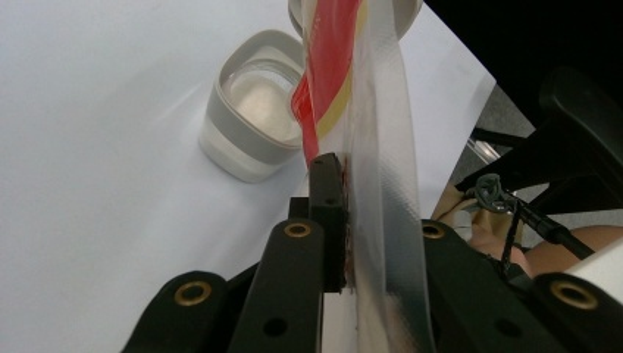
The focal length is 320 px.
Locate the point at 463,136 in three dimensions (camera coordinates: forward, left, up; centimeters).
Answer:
(41.6, -19.9, 5.3)

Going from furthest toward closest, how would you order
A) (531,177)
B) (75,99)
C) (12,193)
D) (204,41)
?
(531,177) > (204,41) > (75,99) > (12,193)

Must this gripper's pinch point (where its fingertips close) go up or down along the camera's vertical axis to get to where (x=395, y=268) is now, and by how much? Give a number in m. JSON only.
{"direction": "down", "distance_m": 0.017}

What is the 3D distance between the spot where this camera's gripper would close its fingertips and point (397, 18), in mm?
121

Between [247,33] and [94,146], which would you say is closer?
[94,146]

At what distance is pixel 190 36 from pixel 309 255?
294mm

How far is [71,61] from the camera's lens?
9.87 inches

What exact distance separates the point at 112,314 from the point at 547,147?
53.7 cm

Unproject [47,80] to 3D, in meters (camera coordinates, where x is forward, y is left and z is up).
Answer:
(0.241, 0.201, 0.074)

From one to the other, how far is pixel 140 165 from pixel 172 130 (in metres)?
0.04

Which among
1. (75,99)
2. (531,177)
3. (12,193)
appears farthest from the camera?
(531,177)

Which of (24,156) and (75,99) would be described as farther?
(75,99)

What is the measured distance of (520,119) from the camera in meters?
1.57

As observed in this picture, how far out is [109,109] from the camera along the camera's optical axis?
253mm

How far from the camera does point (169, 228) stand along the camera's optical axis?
0.25m

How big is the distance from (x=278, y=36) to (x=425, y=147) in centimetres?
24.1

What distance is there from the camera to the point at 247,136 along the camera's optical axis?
0.651 feet

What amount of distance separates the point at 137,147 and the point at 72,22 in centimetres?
11.5

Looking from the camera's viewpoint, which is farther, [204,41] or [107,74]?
[204,41]

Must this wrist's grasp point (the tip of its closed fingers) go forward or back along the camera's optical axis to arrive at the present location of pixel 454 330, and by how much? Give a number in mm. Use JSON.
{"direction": "back", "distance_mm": 59}

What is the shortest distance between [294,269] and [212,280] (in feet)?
0.06

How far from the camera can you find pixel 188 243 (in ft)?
0.83

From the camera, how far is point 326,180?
0.10 meters

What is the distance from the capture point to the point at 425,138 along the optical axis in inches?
15.25

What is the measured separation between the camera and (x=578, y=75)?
396mm

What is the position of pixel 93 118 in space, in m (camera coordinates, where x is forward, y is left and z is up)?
(0.248, 0.171, 0.046)

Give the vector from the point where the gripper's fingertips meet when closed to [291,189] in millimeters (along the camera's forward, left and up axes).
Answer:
(189, 28, -10)
